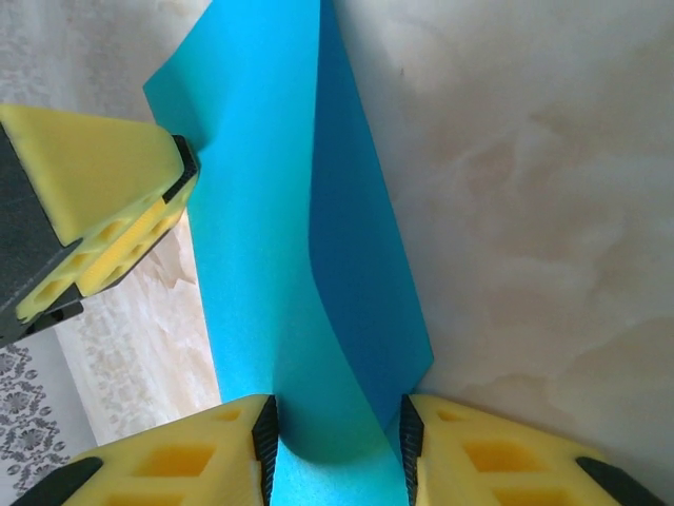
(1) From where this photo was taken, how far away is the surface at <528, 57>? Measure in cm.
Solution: Its depth is about 5.9 cm.
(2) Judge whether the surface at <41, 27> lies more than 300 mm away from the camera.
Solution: no
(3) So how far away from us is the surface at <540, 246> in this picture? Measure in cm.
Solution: 6.5 cm from the camera.
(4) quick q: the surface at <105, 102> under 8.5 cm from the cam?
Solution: no
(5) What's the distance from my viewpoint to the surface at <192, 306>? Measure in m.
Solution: 0.179 m from the camera.
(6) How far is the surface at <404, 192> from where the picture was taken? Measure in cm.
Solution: I'd say 8.1 cm.
